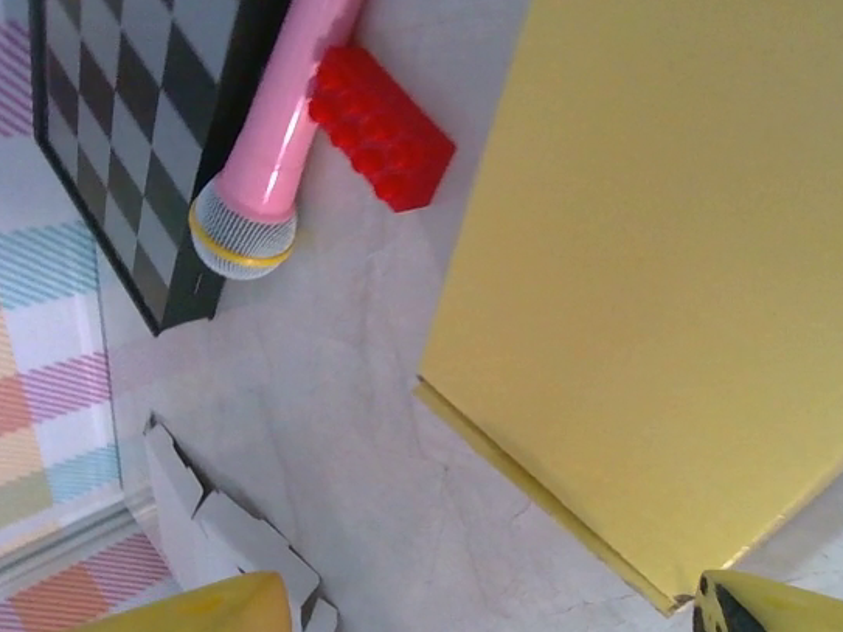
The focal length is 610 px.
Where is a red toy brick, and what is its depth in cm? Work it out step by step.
Pixel: (396, 146)
Edge pixels: (318, 67), (435, 190)
Span in pixels = √((435 - 318)² + (190 - 67)²) = 170 px
Real span ≈ 6.7 cm
Depth = focal length × real span / span in pixels = 610 × 6.7 / 170 = 24.0 cm
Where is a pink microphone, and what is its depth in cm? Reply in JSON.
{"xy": [244, 216], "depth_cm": 29.0}
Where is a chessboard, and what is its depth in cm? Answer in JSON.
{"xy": [143, 83], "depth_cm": 30.6}
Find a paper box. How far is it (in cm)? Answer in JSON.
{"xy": [716, 270], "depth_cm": 15.4}
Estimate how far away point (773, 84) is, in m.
0.131
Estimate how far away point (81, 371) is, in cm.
68.1
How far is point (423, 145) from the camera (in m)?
0.234
